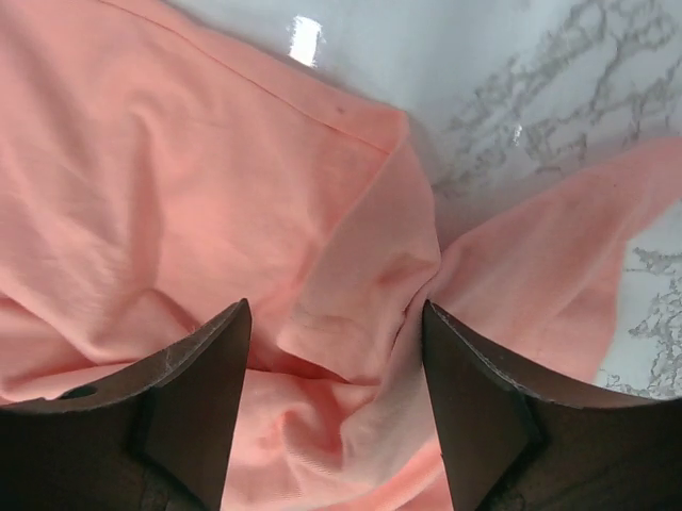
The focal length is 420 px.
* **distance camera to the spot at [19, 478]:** 0.047 metres
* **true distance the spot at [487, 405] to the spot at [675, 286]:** 0.119 metres
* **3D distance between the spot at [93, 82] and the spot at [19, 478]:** 0.164 metres
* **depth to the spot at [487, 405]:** 0.082 metres
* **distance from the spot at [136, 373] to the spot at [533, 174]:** 0.138 metres
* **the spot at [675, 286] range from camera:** 0.152 metres
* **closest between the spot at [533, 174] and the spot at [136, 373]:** the spot at [136, 373]
